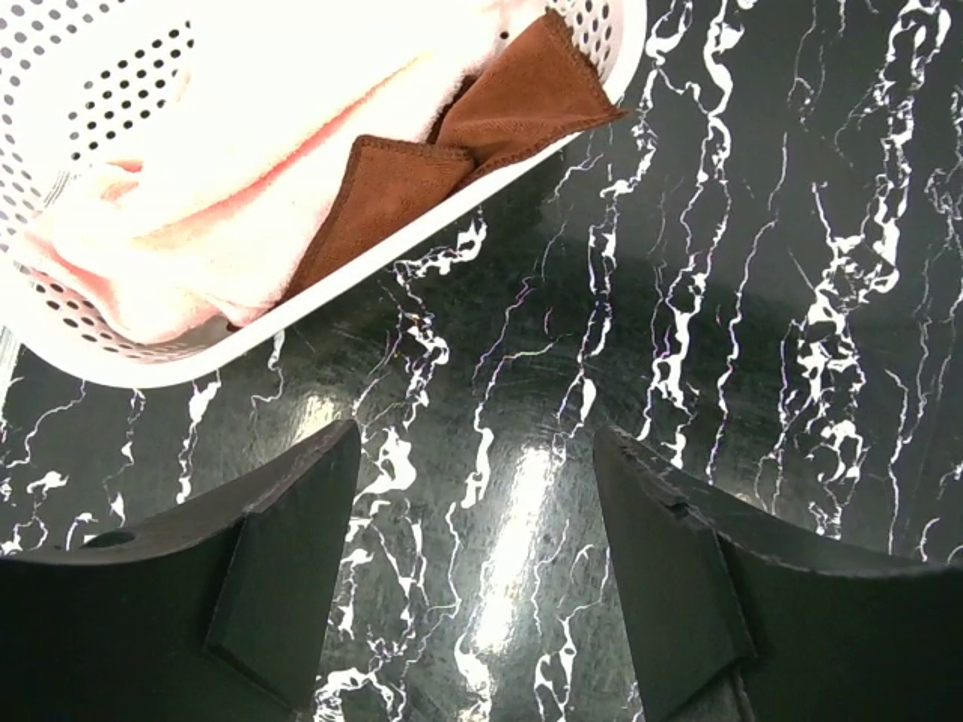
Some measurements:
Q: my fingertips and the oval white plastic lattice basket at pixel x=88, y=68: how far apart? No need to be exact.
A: 14 in
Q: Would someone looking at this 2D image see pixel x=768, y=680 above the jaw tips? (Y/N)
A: N
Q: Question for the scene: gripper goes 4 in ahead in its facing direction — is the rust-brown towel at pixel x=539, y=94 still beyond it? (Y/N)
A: Y
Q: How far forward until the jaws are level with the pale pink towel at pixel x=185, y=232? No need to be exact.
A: 6 in
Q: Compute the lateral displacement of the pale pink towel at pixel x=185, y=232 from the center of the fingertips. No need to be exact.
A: 6 in left
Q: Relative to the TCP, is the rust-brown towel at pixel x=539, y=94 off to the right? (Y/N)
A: Y
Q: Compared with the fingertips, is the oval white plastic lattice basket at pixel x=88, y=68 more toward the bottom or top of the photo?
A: top
